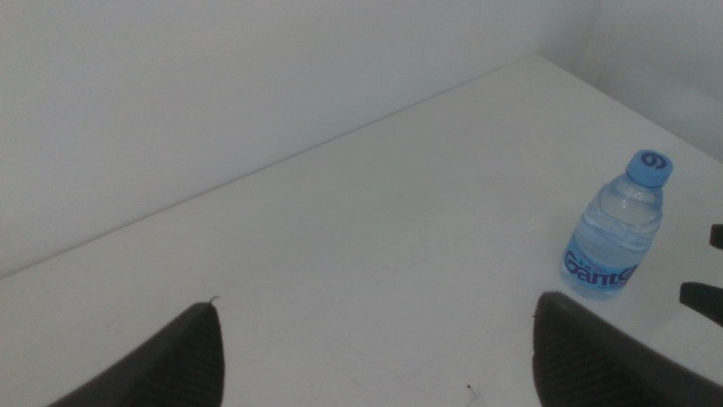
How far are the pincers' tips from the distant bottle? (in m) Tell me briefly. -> 0.384 m, roughly.
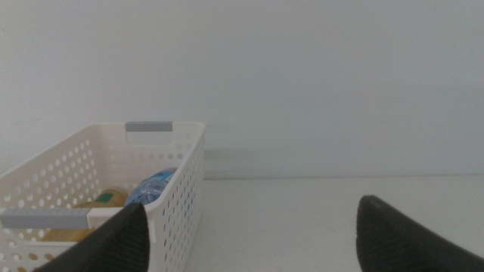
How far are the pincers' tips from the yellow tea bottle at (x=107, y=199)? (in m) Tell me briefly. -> 0.427 m, roughly.
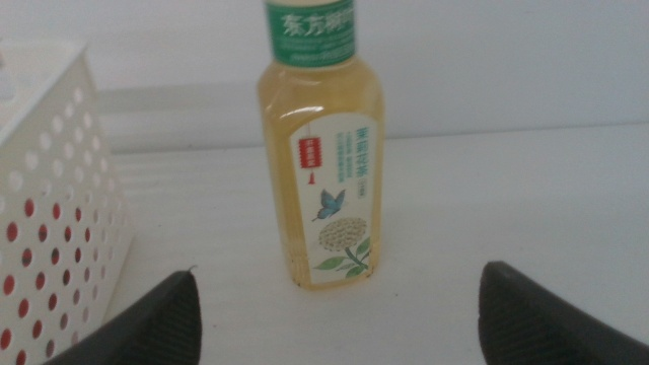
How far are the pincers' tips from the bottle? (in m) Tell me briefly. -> 0.116 m, roughly.
